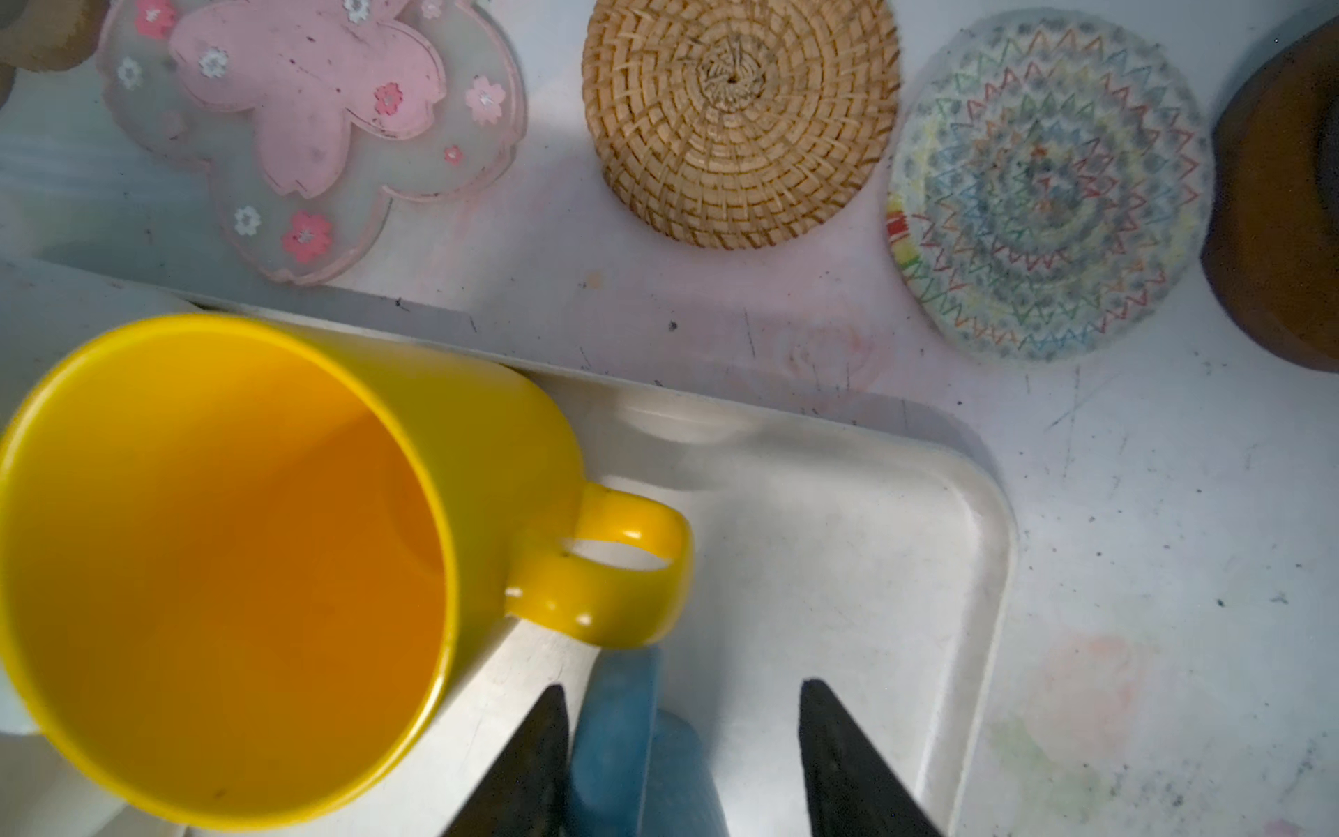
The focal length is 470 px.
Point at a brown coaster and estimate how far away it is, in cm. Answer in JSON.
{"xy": [741, 97], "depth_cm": 16.5}
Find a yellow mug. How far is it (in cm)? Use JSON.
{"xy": [258, 699], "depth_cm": 9.5}
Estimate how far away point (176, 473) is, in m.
0.09
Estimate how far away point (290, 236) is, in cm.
17.6
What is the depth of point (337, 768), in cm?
8.5
